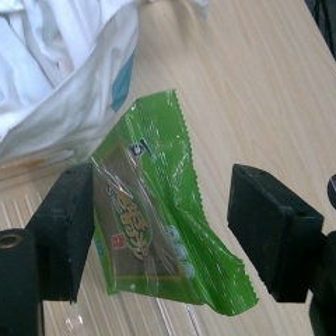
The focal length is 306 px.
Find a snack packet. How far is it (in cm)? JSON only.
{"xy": [157, 210], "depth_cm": 16.1}
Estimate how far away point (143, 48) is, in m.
0.330
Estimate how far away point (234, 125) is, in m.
0.334
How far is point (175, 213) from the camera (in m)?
0.153
